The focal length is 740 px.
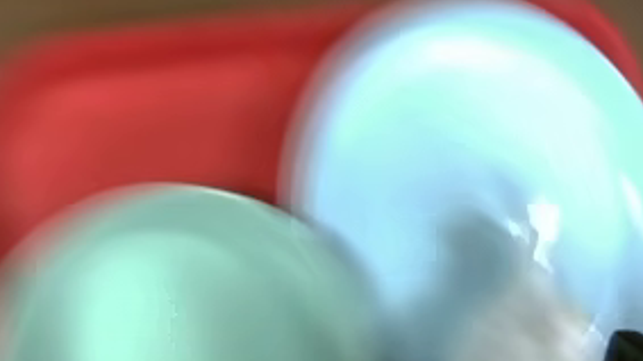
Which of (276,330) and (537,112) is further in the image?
(537,112)

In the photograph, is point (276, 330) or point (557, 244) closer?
point (276, 330)

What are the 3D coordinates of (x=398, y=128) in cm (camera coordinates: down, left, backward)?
(-2.2, -3.1, -30.8)

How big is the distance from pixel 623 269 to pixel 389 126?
0.409ft

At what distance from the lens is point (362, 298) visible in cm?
29.4

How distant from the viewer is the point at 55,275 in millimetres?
236

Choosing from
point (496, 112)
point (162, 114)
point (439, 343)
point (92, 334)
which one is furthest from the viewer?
point (496, 112)

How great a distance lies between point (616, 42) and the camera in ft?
1.147

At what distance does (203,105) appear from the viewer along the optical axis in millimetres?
282

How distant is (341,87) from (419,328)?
100 millimetres

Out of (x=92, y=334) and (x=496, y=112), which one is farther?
(x=496, y=112)

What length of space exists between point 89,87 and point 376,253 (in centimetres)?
12.8

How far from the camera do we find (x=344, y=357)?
0.812ft

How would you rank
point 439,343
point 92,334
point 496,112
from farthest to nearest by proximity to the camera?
point 496,112
point 439,343
point 92,334

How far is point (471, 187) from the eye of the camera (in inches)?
12.57

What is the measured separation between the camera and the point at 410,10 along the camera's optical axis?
1.040 ft

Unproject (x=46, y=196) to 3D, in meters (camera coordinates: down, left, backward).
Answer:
(0.006, 0.098, -0.257)

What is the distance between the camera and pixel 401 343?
0.977ft

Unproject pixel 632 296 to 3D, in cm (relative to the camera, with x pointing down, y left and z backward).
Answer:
(4.9, -13.2, -33.4)

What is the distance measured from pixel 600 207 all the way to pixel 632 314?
0.153 feet

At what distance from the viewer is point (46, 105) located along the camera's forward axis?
0.850ft

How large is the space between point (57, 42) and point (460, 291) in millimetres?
186

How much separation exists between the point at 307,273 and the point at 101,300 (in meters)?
0.073
